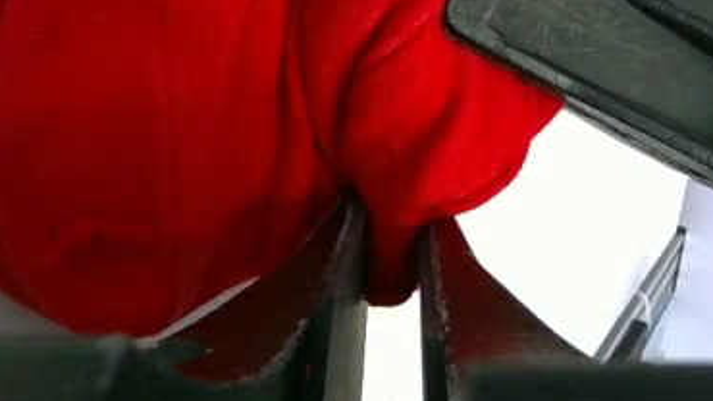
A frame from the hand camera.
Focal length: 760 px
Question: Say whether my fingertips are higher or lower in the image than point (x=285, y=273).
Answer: Higher.

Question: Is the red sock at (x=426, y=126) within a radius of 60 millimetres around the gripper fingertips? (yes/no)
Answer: Yes.

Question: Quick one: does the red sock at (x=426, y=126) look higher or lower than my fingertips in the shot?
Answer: Higher.

